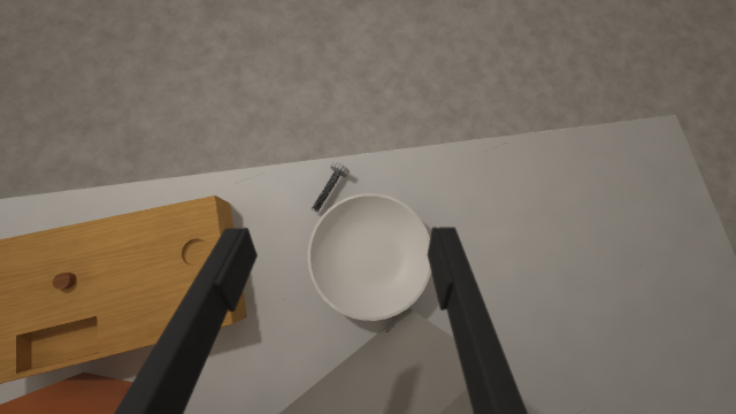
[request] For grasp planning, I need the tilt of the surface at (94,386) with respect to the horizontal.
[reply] 90°.
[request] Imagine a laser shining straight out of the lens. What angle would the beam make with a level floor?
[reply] 77°.
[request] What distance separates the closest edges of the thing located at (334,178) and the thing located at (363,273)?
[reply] 1.7 cm.
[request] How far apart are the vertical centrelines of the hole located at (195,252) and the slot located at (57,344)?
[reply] 14.1 cm.
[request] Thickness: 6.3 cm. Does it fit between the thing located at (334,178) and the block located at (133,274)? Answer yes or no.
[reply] Yes.
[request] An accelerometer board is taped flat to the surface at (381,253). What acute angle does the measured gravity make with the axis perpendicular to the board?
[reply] 0°.
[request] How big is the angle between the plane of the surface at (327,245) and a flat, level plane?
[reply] 38°.
